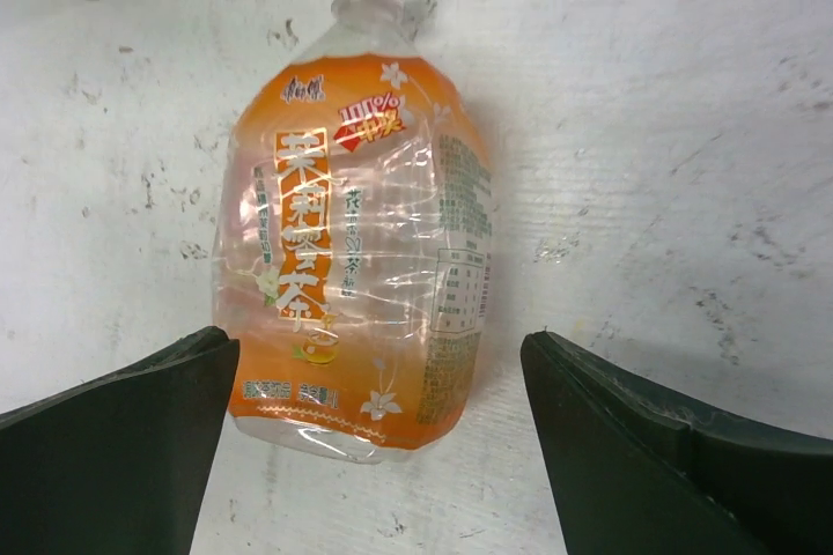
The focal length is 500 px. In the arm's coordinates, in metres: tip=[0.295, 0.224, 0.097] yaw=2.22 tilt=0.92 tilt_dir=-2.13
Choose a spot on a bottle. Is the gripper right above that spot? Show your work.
Bottle: pixel (355, 226)
Going straight down, the gripper lands at: (412, 327)
Gap right in the image ≈ -0.023 m
Gap up in the image ≈ 0.036 m
Image right, in the arm's axes = (cos(yaw), sin(yaw)) = (cos(2.22), sin(2.22)) = (-0.605, 0.797)
Image up, in the arm's axes = (-sin(yaw), cos(yaw)) = (-0.797, -0.605)
Move = gap right * image right + gap up * image up = -0.023 * (-0.605, 0.797) + 0.036 * (-0.797, -0.605) = (-0.015, -0.040) m
Target = tip + move = (0.295, 0.224) + (-0.015, -0.040) = (0.280, 0.184) m
Length of the move = sqrt((-0.015)^2 + (-0.040)^2) = 0.043 m
Lined up (within 0.02 m)? 0.043 >= 0.02, so no
